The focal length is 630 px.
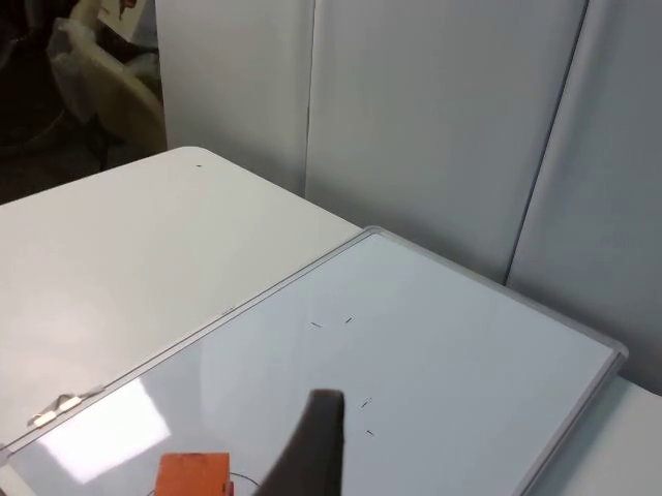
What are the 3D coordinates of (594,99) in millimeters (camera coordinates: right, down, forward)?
(294, -186, 710)

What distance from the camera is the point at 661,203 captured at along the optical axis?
705 mm

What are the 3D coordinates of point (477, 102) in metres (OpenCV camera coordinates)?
(0.189, -0.210, 0.813)

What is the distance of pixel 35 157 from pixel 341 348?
2.42 metres

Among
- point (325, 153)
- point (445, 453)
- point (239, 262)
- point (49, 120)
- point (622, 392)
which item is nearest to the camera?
point (445, 453)

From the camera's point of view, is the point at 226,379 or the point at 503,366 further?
the point at 503,366

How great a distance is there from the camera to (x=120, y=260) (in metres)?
0.86

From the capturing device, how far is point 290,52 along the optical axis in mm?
1006

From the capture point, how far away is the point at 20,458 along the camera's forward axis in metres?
0.58

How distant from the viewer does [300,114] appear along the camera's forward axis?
3.436 feet

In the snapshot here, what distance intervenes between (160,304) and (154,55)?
1.55 m

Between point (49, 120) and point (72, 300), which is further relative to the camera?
point (49, 120)

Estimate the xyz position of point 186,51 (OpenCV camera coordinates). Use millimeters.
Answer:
(-267, -402, 1186)

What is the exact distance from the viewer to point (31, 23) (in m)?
2.91

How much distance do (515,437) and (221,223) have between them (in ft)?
1.74

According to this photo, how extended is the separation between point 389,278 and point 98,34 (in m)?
1.89

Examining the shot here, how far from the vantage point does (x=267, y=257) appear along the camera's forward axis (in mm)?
895

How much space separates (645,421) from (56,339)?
2.173 ft

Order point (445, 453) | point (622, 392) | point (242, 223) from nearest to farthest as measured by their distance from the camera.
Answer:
point (445, 453) → point (622, 392) → point (242, 223)

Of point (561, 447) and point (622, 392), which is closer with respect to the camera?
point (561, 447)

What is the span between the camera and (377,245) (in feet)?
3.06

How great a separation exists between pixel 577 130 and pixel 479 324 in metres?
0.26

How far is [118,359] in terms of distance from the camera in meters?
0.70
